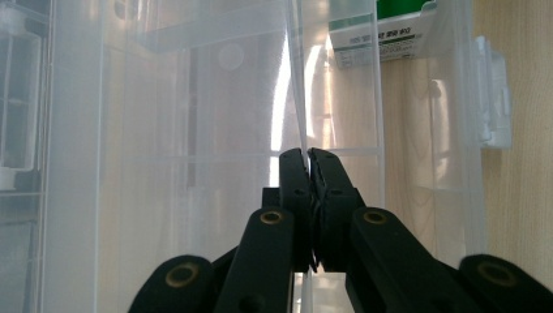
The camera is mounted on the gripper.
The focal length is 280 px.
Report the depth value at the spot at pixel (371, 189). 0.265m
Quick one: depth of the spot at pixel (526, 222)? 0.232m
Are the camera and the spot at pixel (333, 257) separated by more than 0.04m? yes
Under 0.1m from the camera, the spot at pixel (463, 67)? no
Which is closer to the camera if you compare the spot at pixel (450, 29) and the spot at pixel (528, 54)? the spot at pixel (450, 29)
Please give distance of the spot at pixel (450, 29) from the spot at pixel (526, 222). 0.173m
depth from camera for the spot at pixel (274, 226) 0.070m
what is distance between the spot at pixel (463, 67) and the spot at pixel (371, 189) 0.129m
